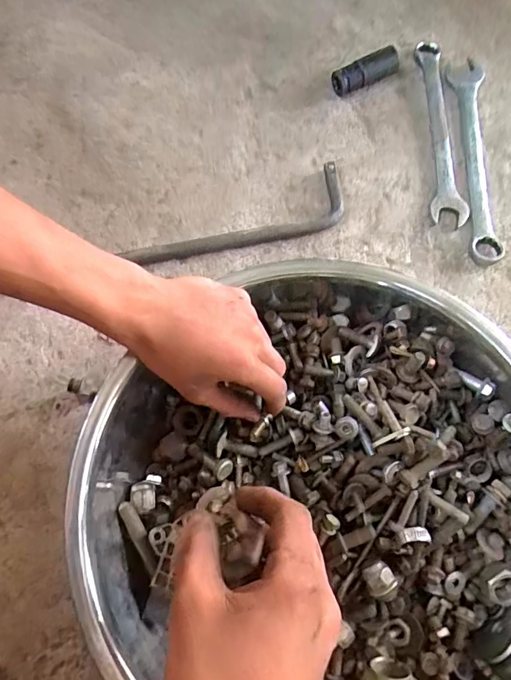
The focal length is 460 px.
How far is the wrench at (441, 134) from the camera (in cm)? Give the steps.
Edges: (438, 46), (457, 228)
Physical size across the line of sight: about 21.3 cm
Apparent size = sqrt((457 - 438)^2 + (228 - 46)^2) = 183 px
Distance from the camera = focal length * physical size / apparent size = 460 * 21.3 / 183 = 53.5 cm
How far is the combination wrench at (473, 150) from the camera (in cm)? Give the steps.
Edges: (463, 63), (492, 264)
Physical size across the line of sight: about 23.2 cm
Apparent size = sqrt((492 - 463)^2 + (264 - 63)^2) = 203 px
Distance from the camera = focal length * physical size / apparent size = 460 * 23.2 / 203 = 52.6 cm
